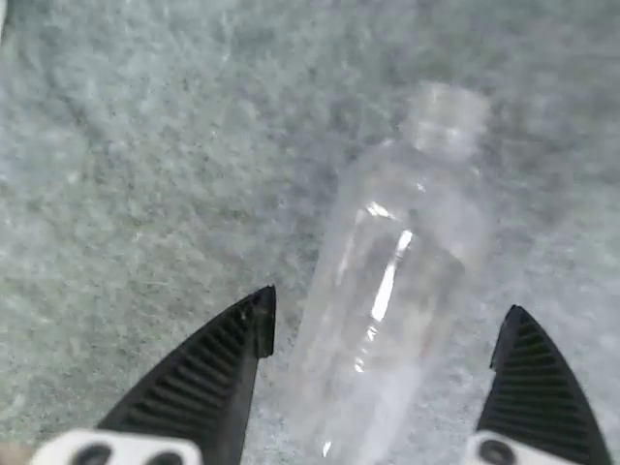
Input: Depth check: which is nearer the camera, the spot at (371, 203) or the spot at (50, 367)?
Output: The spot at (371, 203) is closer to the camera.
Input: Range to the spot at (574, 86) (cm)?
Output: 12.7cm.
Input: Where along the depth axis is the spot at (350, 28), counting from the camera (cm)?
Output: I'd say 12.3cm.
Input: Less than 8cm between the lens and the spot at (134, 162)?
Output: No
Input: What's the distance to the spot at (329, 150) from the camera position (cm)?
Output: 13.7cm from the camera.
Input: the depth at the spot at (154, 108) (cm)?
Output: 13.5cm, roughly.
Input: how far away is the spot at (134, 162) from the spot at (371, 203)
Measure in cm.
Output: About 7.9cm apart.
